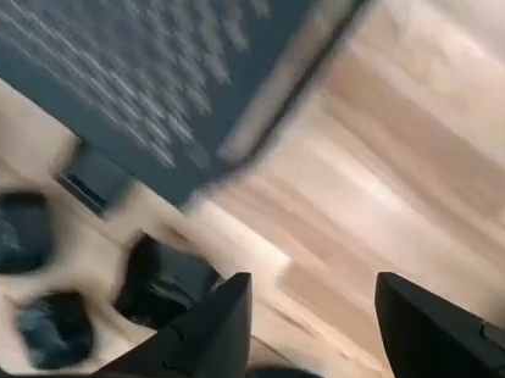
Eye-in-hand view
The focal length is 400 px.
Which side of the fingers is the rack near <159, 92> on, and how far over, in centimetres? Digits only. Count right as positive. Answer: -6.7
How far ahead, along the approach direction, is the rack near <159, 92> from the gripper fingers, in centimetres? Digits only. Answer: 9.2
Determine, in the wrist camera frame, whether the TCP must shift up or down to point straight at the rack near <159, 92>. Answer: up
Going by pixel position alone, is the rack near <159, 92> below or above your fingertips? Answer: above
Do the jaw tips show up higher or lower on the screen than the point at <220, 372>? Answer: higher
